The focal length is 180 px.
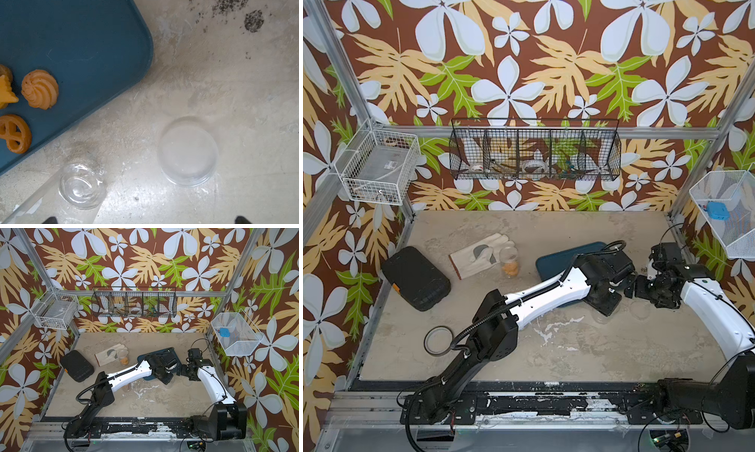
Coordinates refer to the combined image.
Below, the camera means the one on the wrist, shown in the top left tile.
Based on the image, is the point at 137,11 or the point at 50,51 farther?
the point at 50,51

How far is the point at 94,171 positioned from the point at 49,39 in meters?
0.149

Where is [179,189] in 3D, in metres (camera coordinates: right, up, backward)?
(0.035, -0.085, -0.200)

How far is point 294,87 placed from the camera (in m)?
0.183

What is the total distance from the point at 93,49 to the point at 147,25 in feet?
0.205

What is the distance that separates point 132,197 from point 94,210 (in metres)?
0.052

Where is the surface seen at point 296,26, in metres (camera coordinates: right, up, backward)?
(0.140, 0.075, -0.180)

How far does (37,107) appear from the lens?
19.7cm

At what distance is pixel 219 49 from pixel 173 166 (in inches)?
4.97

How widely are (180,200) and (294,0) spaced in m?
0.220

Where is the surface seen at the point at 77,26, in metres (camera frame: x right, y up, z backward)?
(-0.078, 0.084, -0.195)

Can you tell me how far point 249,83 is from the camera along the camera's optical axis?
0.611 ft

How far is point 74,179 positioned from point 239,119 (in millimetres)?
203

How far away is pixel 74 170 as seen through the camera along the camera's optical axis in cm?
21.0

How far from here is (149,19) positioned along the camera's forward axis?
0.191m

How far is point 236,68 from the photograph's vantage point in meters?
0.186

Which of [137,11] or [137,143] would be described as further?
[137,143]

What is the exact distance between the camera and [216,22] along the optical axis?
0.185 metres

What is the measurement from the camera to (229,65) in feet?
0.613

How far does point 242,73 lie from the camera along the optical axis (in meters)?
0.186
